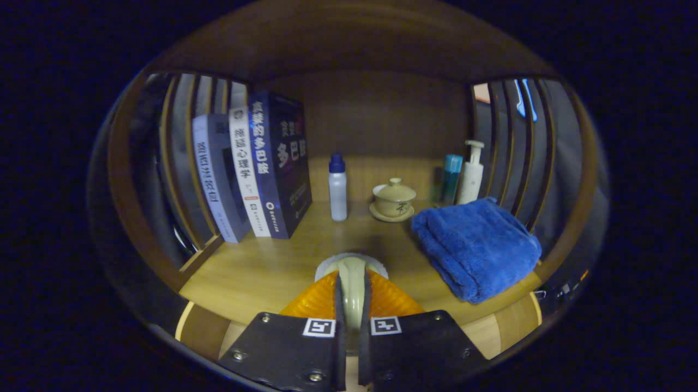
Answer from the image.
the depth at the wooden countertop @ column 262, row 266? around 21.4 centimetres
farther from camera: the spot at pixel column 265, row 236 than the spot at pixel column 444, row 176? no
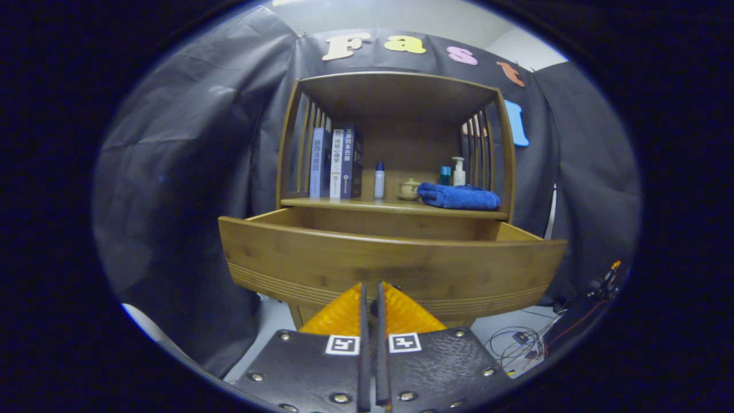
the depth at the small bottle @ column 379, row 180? around 60.9 centimetres
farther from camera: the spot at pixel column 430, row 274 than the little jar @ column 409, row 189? no
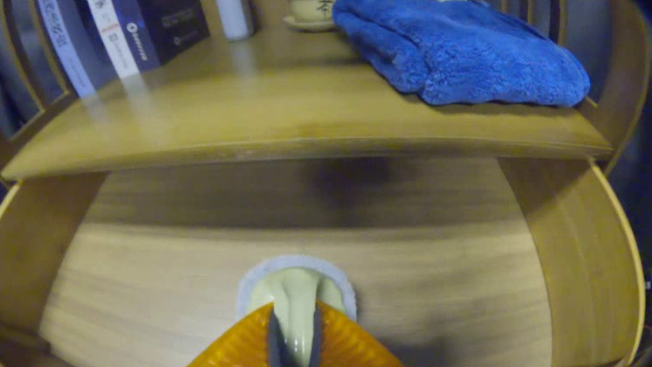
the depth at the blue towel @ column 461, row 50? around 12.2 centimetres
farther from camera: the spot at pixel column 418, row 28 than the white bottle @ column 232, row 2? no
